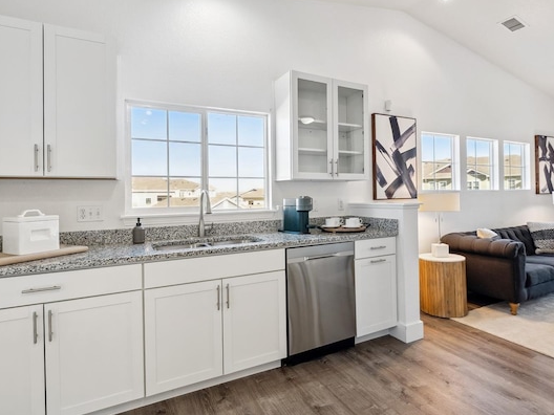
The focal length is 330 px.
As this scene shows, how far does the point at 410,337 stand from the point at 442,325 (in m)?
0.54

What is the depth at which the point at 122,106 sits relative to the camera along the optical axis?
2477 mm

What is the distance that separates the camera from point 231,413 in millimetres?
1902

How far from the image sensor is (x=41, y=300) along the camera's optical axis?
1676 mm

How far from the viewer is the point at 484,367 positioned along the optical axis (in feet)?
7.54

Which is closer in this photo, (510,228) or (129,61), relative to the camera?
(129,61)

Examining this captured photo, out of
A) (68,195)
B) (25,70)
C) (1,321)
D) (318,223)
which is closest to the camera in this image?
(1,321)

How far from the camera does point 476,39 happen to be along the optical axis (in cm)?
405

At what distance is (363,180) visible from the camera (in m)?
3.42

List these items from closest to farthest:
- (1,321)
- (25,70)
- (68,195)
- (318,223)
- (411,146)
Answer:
(1,321) → (25,70) → (68,195) → (318,223) → (411,146)

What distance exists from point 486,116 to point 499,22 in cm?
124

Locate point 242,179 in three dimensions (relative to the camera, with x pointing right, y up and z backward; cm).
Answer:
(-31, 25, -297)

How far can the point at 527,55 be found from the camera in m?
4.19

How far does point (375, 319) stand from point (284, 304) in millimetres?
888

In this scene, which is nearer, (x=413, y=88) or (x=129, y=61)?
(x=129, y=61)

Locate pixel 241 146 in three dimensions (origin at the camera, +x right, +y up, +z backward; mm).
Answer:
(-314, 554, -2953)

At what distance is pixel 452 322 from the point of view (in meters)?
3.13

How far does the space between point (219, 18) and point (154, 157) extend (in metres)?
1.33

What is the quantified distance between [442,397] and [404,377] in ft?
0.89

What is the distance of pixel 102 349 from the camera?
1812mm

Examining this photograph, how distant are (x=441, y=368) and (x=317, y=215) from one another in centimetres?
160

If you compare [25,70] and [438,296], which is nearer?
[25,70]

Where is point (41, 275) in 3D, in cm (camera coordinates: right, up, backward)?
(-117, -34, -167)
